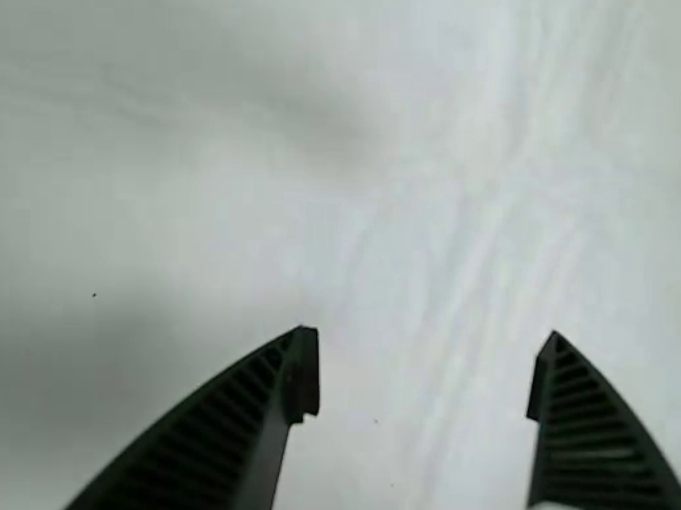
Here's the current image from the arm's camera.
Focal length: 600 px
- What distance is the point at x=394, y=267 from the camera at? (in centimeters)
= 17.5
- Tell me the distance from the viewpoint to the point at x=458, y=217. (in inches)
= 6.7
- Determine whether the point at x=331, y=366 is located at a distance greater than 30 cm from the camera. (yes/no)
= No
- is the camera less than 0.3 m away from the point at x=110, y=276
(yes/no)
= Yes
